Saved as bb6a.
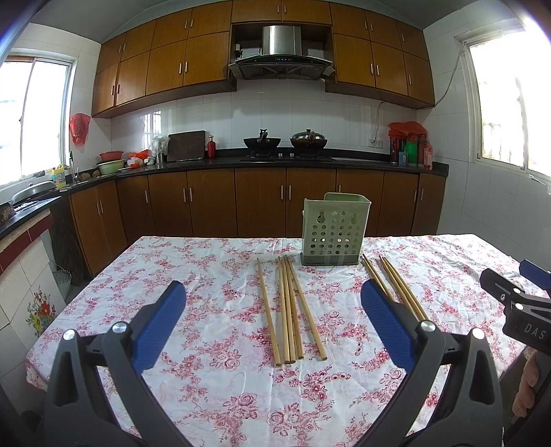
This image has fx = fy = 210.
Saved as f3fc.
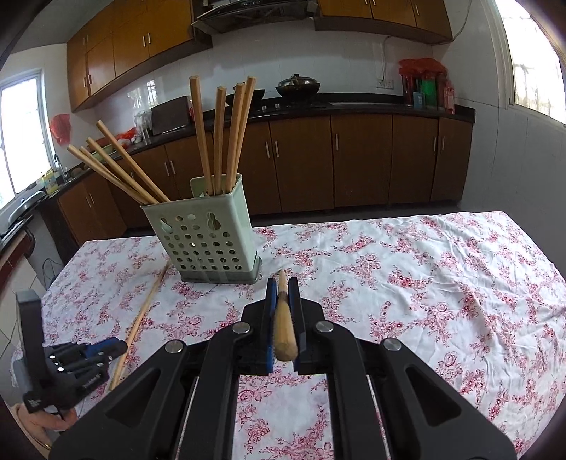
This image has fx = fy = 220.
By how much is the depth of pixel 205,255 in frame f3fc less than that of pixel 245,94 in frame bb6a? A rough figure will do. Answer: 5 ft.
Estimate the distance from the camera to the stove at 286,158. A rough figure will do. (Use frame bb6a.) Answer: Around 5 ft.
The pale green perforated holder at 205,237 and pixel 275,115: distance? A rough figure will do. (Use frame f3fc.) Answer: Around 4 ft.
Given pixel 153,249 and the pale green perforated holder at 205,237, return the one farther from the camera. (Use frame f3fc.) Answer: Pixel 153,249.
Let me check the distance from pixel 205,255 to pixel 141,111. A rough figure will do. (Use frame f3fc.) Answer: Around 7 ft.
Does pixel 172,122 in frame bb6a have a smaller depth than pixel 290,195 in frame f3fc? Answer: Nope.
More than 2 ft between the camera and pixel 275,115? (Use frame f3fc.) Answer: Yep.
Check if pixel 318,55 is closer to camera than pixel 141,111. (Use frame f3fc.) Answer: Yep.
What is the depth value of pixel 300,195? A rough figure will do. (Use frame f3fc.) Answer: Around 5 ft.
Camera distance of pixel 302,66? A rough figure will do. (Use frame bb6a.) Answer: Around 5 ft.
